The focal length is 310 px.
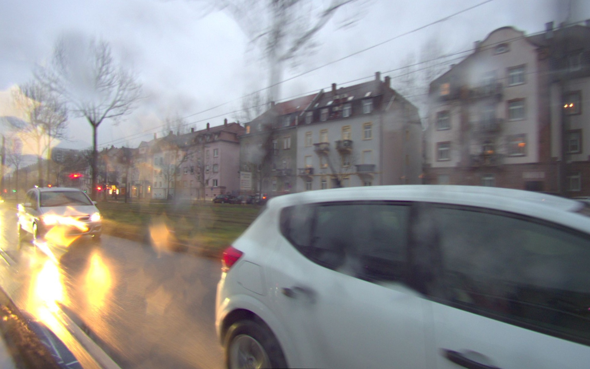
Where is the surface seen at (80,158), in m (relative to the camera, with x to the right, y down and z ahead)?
(-40.79, -4.68, 59.56)

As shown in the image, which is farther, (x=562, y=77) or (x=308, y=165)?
(x=308, y=165)

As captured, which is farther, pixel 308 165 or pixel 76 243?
pixel 308 165

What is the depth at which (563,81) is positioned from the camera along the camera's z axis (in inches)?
142

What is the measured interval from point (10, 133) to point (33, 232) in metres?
23.1

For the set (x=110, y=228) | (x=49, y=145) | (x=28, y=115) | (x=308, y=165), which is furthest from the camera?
(x=308, y=165)

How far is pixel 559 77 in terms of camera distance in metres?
3.72

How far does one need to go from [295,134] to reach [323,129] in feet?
17.4

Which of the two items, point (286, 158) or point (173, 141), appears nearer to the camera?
point (173, 141)

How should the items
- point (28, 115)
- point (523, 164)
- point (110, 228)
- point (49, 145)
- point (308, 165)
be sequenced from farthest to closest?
point (308, 165) → point (523, 164) → point (49, 145) → point (28, 115) → point (110, 228)

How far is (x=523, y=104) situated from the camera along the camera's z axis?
97.8ft

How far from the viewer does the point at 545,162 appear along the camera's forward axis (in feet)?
92.9

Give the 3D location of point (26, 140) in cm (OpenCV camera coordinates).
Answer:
(-2191, -347, 2545)

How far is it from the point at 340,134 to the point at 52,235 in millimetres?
37981

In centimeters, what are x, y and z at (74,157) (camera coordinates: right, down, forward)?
(-4145, -488, 5895)

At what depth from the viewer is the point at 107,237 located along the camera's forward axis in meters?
9.75

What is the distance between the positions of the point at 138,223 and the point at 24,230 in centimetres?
351

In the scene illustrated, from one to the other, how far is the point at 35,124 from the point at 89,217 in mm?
20612

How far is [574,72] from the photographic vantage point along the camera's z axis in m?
3.53

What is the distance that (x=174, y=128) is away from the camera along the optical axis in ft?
108

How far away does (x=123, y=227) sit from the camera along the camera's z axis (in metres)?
10.4

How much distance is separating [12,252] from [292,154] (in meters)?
43.1

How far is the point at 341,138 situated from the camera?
142 ft
